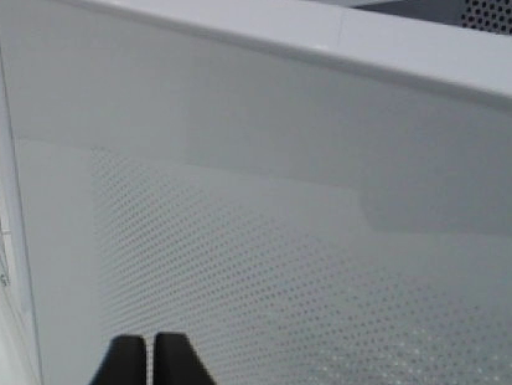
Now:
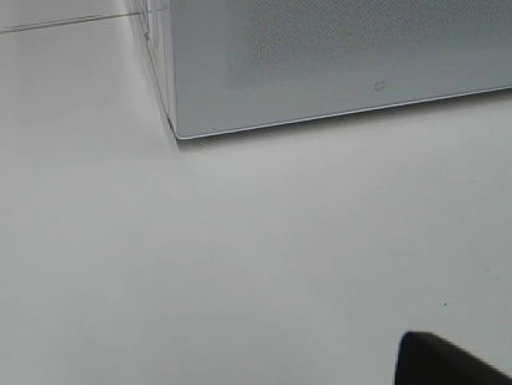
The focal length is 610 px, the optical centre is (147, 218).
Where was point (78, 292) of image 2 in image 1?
out of view
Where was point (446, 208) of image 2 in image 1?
out of view
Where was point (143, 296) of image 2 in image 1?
out of view
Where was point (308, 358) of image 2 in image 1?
out of view
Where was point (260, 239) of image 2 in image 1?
out of view
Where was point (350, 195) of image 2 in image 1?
out of view
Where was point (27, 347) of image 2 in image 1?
out of view
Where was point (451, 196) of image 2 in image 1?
out of view
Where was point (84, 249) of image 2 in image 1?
out of view
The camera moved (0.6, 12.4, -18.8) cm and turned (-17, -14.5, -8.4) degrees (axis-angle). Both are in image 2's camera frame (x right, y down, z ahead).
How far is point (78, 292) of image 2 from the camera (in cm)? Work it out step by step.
Match in image 1: out of view, so can't triangulate
Depth ≈ 42.6 cm
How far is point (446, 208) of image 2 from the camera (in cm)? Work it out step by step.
Match in image 1: out of view, so can't triangulate
Depth ≈ 43.3 cm
